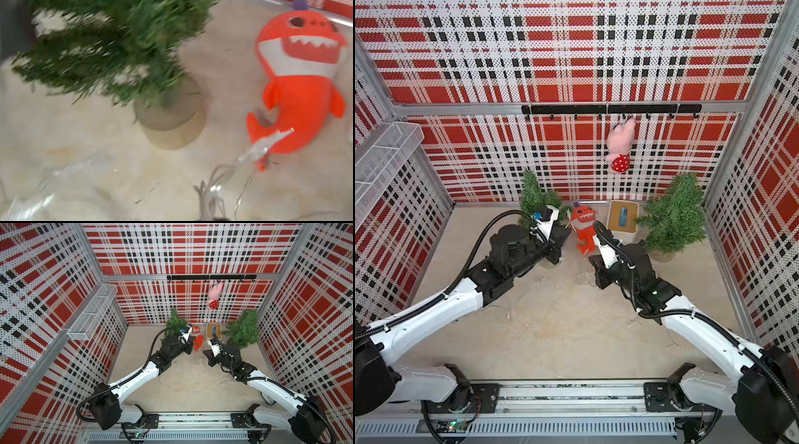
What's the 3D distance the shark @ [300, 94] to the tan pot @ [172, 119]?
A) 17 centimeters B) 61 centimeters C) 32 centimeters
A) 17 centimeters
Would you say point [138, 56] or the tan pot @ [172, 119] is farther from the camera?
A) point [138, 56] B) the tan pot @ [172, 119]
B) the tan pot @ [172, 119]
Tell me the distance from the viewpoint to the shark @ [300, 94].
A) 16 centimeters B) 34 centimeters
B) 34 centimeters
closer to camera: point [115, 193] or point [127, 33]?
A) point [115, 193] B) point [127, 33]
B) point [127, 33]
